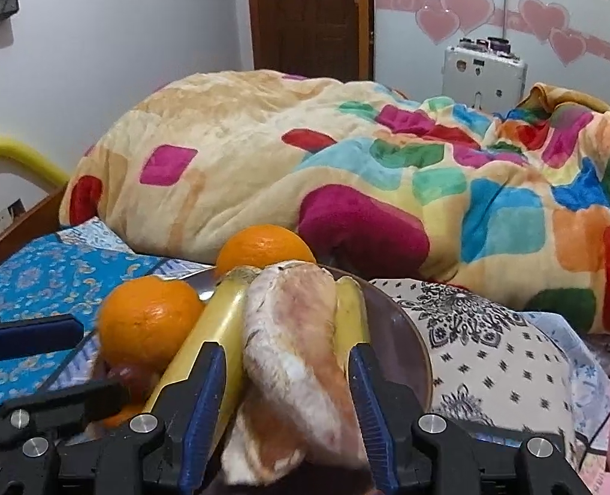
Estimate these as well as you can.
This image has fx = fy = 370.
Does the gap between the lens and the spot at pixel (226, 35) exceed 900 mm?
Yes
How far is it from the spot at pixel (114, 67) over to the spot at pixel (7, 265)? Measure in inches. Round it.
58 in
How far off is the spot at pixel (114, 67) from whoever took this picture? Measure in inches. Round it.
55 in
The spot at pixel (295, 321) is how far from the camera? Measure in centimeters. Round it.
15 cm
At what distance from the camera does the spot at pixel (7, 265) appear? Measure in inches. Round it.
12 in
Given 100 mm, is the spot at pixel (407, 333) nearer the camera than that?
No
